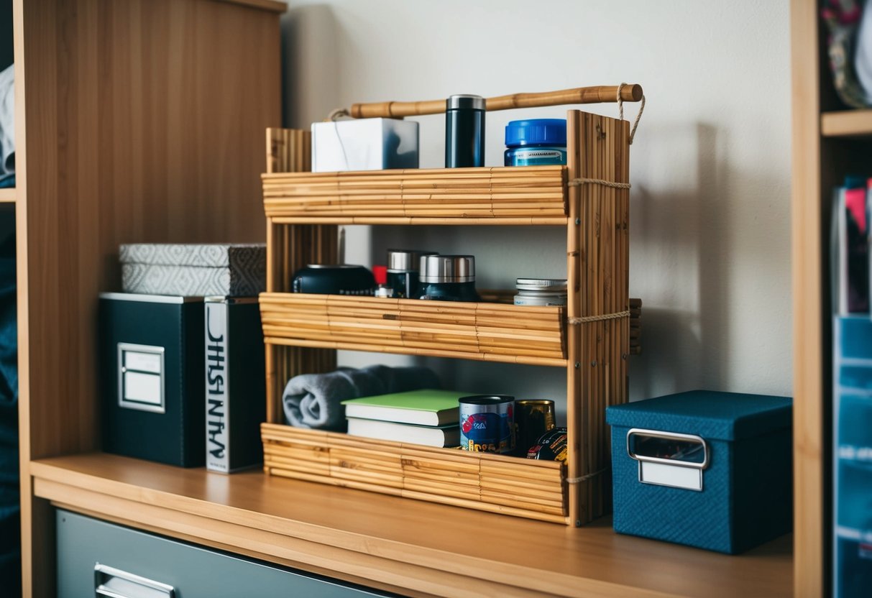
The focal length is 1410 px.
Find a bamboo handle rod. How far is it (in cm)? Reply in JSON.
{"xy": [500, 102], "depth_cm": 163.4}
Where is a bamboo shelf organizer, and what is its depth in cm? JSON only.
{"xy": [456, 323], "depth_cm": 152.5}
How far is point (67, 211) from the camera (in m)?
1.753
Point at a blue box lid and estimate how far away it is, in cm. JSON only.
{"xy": [707, 413], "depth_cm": 139.8}
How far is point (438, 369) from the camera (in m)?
1.829
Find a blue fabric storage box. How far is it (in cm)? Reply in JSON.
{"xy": [704, 469], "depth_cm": 138.1}
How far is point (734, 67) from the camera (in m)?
1.567
